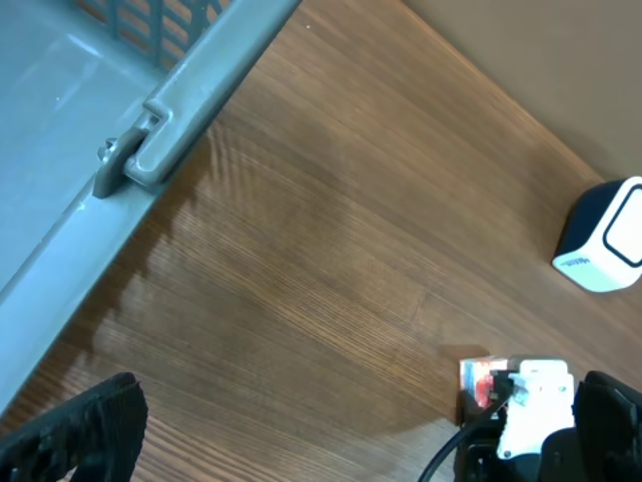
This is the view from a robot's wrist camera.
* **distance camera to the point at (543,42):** 45.0 centimeters
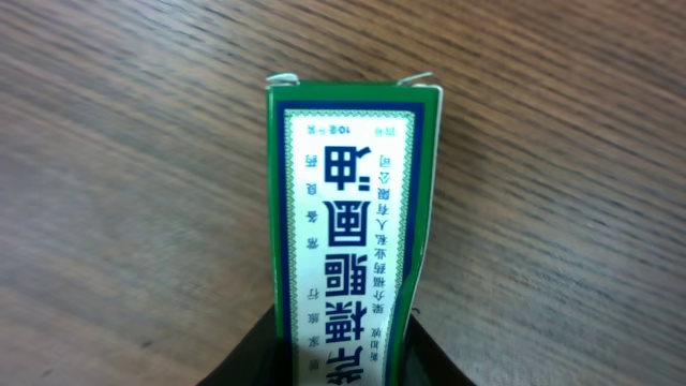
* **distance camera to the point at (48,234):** 10.9 centimeters
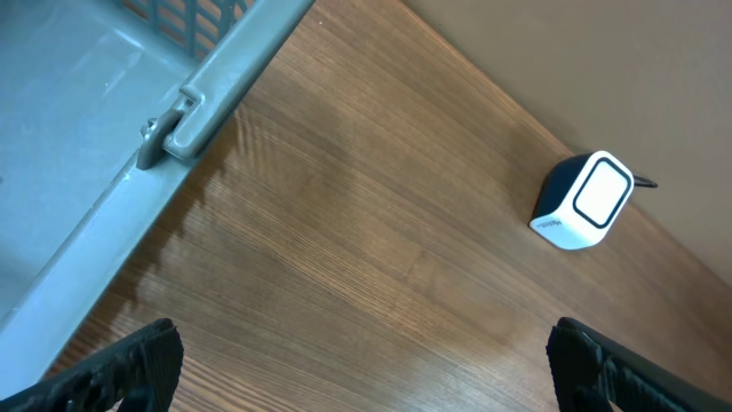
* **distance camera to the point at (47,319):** 10.6 centimeters
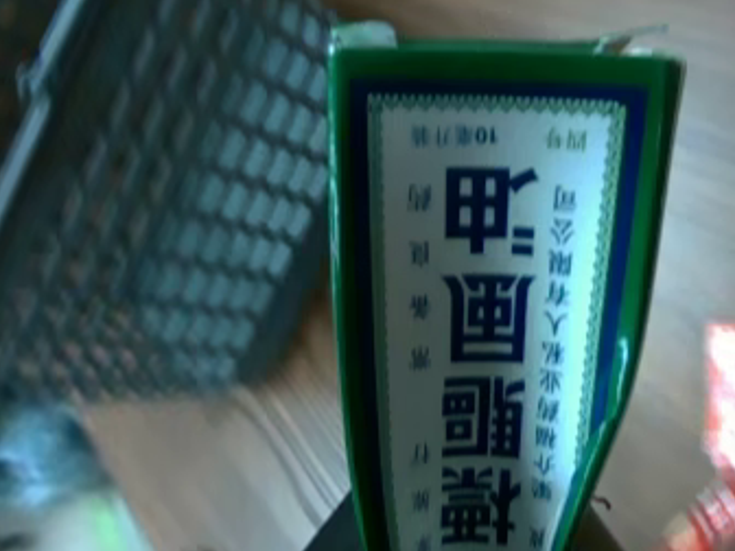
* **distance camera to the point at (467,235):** 6.9 centimeters
